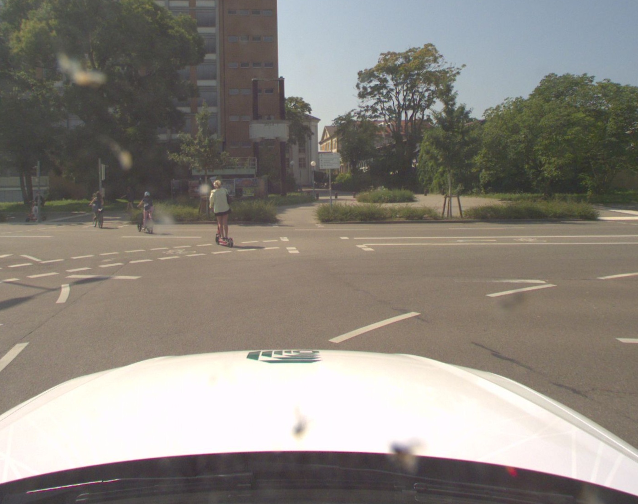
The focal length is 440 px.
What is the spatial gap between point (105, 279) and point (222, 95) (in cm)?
5445

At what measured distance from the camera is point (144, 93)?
33821 millimetres

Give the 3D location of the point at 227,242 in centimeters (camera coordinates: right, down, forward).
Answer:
(-269, -28, 1267)

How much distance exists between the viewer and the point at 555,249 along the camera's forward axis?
38.5 ft

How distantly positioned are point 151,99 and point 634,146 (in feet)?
109

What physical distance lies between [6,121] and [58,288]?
26.9 meters

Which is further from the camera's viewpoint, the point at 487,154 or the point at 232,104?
the point at 232,104

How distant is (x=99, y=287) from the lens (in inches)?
286

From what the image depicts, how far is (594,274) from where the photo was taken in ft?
27.0

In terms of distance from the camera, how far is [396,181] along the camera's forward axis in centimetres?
5283

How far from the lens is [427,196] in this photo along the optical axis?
38.2 meters

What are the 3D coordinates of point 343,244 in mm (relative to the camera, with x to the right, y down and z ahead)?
(632, -248, 12910)

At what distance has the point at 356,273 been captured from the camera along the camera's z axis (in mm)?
8295

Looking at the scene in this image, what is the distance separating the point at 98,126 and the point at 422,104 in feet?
118

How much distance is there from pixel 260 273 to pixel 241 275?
1.16 ft

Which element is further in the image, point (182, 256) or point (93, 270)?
point (182, 256)

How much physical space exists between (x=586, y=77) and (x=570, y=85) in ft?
4.42

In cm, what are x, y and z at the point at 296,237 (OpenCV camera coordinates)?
(-84, -52, 1515)

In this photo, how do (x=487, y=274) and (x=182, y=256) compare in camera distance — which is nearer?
(x=487, y=274)

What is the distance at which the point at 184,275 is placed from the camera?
8196 mm

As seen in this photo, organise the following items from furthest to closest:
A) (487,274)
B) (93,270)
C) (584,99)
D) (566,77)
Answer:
(566,77), (584,99), (93,270), (487,274)

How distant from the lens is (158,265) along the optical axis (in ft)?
30.7

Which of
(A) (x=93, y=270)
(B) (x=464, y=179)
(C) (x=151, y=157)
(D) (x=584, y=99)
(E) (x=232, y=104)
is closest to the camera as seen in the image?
(A) (x=93, y=270)
